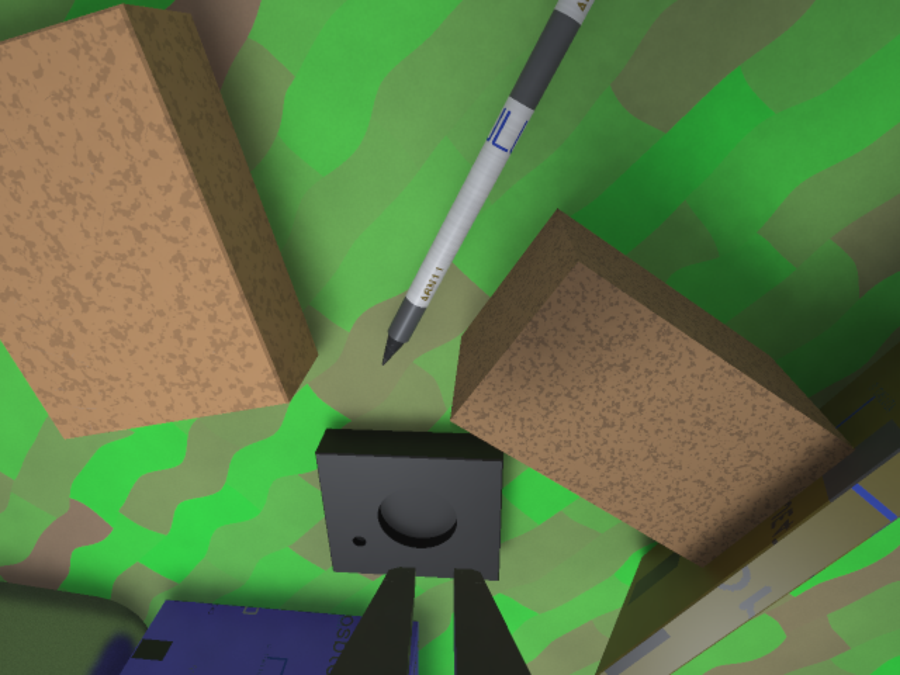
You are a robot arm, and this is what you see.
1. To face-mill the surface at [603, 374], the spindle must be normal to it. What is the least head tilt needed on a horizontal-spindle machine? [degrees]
about 90°
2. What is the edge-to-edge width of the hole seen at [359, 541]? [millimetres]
about 5 mm
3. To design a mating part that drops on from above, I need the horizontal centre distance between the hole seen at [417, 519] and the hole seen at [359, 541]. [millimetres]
about 26 mm
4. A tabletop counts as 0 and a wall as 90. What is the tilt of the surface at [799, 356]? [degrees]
about 0°
